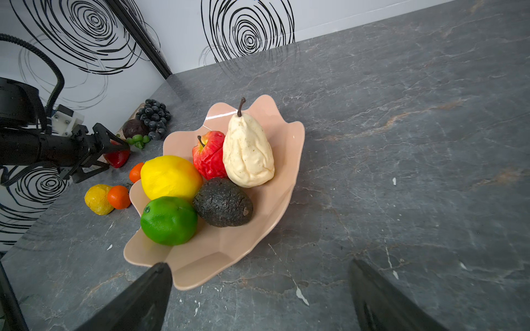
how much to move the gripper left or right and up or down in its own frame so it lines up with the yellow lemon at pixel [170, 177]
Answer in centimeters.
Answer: left: 11.0cm and down: 3.4cm
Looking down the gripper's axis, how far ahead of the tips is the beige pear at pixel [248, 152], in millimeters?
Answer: 122mm
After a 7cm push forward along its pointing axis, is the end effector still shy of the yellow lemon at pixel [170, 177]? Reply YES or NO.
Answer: YES
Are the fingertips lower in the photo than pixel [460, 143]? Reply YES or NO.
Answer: YES
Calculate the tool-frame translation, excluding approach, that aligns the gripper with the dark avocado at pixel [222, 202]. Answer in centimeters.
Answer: left: 3.8cm and down: 4.1cm
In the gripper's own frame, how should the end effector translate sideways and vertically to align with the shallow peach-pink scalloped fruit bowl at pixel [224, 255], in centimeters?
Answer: left: 3.4cm and down: 7.7cm
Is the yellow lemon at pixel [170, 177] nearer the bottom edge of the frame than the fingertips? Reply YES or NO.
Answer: NO
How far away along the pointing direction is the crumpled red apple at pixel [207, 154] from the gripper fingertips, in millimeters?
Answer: 161mm
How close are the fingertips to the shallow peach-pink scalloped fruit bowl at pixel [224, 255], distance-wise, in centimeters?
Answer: 10.9cm
